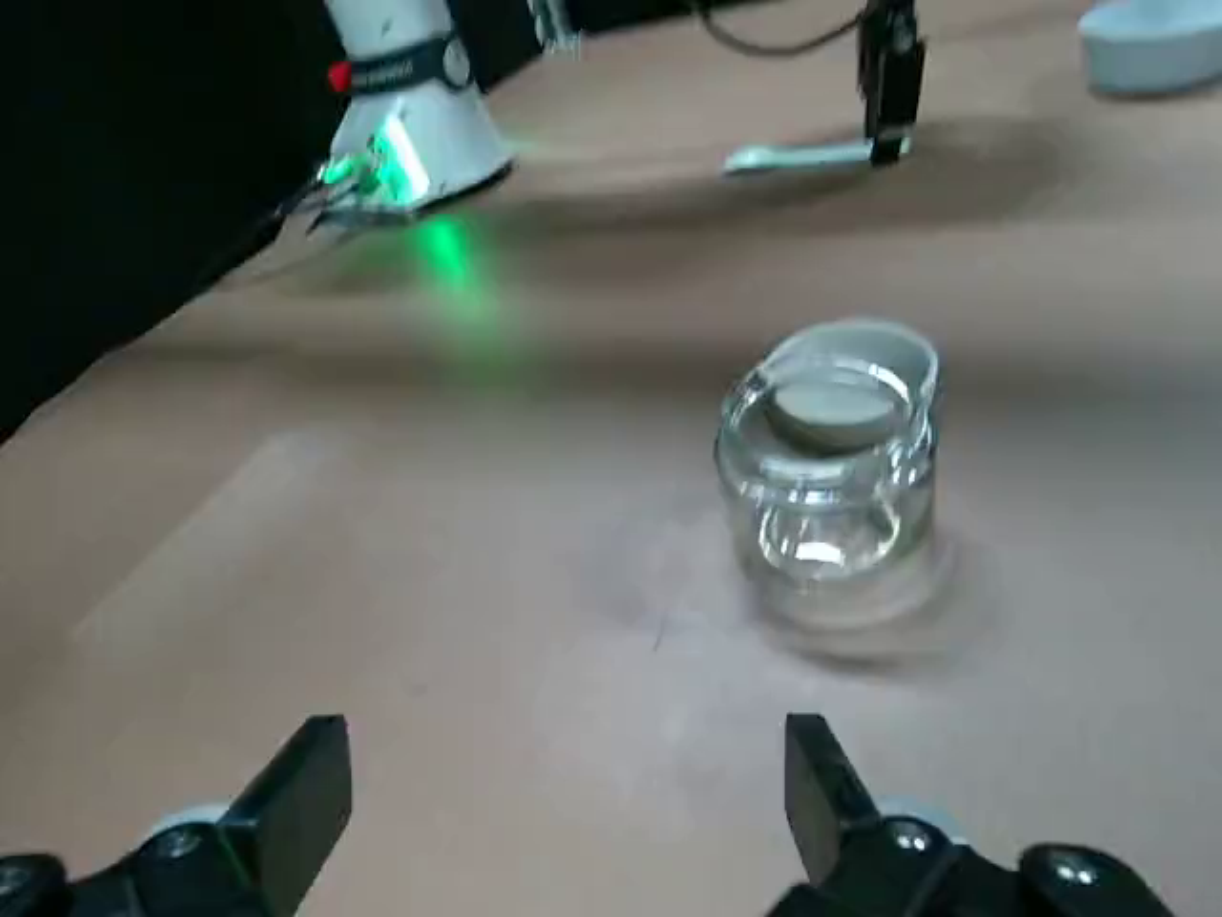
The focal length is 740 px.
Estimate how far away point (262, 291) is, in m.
0.74
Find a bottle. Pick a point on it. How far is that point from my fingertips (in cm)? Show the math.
Where the fingertips would meet: pixel (573, 721), depth ≈ 15.6 cm
Bottle: pixel (829, 480), depth ≈ 28.3 cm
Ahead = object depth − fingertip depth = 28.3 − 15.6 = 12.7 cm
Right of the fingertips ≈ 9.1 cm
Down from the fingertips ≈ -4.7 cm
Total distance = √(ahead² + right² + down²) = √(12.7² + 9.1² + (-4.7)²) = 16.3 cm
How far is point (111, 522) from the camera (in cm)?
47.3
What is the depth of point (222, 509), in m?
0.45
